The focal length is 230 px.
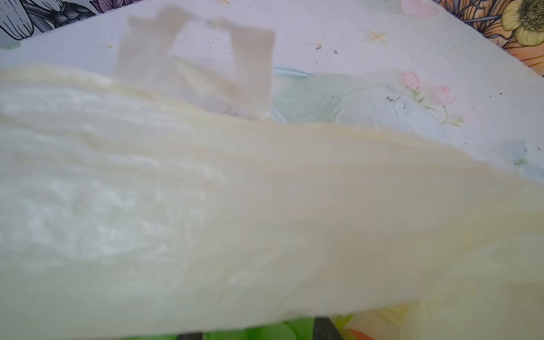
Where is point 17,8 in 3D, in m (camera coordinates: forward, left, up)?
(0.281, 0.303, 0.178)

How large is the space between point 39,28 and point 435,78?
489 millimetres

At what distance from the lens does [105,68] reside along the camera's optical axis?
9.51 inches

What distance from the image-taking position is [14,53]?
0.786ft

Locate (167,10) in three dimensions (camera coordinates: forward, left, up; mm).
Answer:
(296, 128, 179)

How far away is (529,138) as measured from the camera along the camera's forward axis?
256 millimetres

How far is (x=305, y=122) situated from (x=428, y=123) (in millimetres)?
127

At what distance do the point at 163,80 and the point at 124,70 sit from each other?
4.3 cm

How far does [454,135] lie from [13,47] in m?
0.460

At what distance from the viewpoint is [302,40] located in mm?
295

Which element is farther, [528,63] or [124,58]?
[528,63]

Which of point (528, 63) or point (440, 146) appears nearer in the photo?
point (440, 146)

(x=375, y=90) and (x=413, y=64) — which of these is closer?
(x=375, y=90)

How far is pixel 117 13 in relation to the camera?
285 mm

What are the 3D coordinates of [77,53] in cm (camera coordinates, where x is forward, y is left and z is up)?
(24.8, 20.6, 11.4)

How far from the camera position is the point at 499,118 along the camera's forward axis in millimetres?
265

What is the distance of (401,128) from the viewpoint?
24.5 cm

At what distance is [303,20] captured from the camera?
0.312 metres

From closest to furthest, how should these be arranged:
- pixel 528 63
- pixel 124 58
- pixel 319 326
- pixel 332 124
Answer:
pixel 319 326
pixel 332 124
pixel 124 58
pixel 528 63

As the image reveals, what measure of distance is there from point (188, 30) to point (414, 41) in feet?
0.894

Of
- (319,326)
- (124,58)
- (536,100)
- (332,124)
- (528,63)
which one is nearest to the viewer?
(319,326)

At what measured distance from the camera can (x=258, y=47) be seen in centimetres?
28.1

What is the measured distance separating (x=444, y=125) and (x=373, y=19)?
163 millimetres
